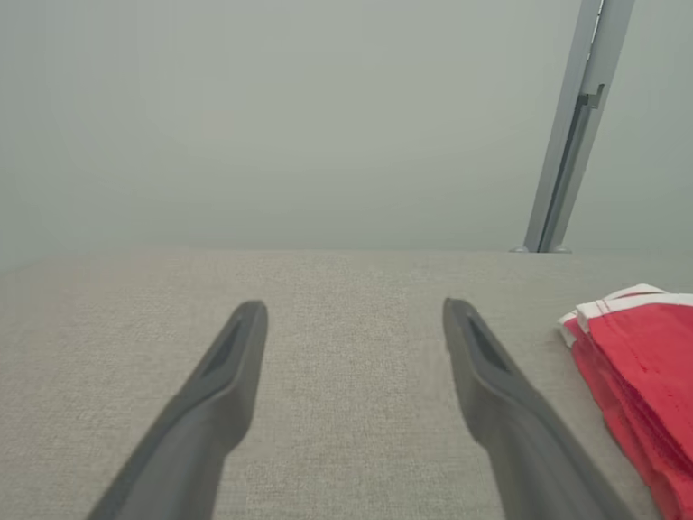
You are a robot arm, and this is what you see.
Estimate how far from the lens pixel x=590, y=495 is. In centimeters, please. Somewhere near 5.7 centimeters.
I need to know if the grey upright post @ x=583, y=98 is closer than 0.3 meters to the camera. No
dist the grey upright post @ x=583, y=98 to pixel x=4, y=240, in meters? The distance is about 0.945 meters.
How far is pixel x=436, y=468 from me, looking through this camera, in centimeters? 21.2 centimeters, roughly.
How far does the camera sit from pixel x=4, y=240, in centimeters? It's roughly 72.9 centimeters from the lens.
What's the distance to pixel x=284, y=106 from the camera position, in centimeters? The depth is 65.0 centimeters.
